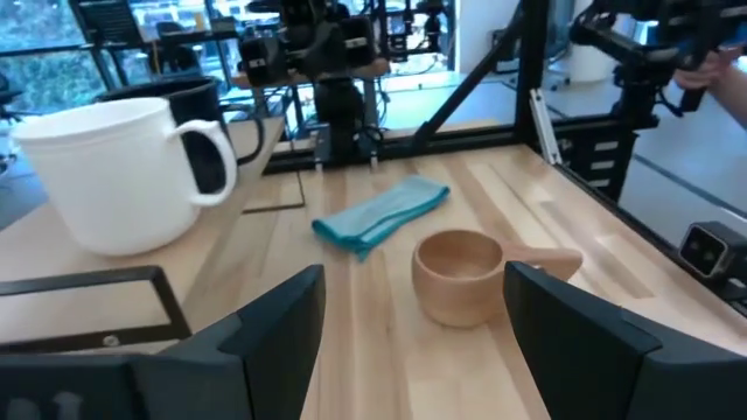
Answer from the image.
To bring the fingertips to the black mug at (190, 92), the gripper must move sixteen centimetres left, four centimetres up and twenty-one centimetres forward.
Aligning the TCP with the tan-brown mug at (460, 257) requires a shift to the right.
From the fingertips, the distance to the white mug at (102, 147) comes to twenty centimetres.
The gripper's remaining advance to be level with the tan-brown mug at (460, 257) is twenty-eight centimetres.
